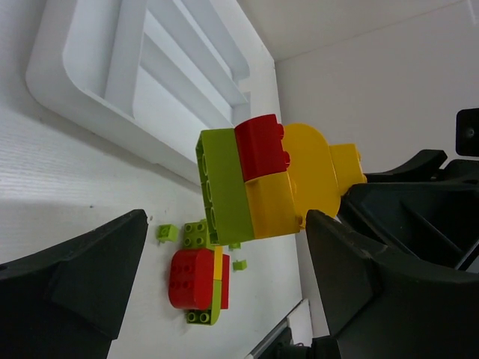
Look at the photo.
**I'd like the real length of the lime green brick at [228, 217], please. (Unit: m) Tell me briefly.**
Looks like 0.062 meters.

**Which is at a greater distance from the camera, the white plastic tray or the lime green brick at [228, 217]? Answer in a sentence.**
The white plastic tray sits farther back.

